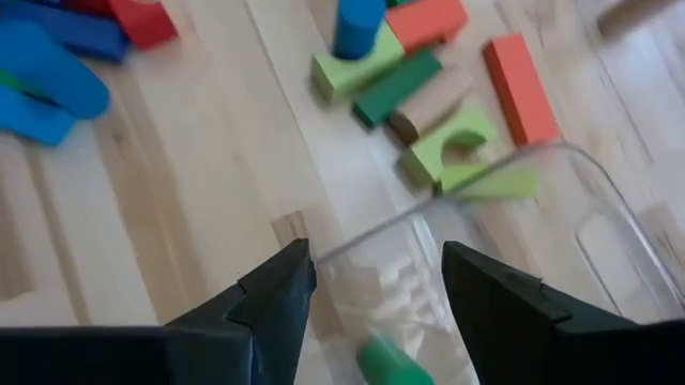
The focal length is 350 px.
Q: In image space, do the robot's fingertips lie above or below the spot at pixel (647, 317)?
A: Above.
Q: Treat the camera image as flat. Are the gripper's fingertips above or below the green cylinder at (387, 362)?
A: Above.
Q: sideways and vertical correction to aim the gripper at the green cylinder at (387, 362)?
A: Right by 1.1 centimetres, down by 9.9 centimetres.
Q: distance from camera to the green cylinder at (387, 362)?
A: 19.3 centimetres.
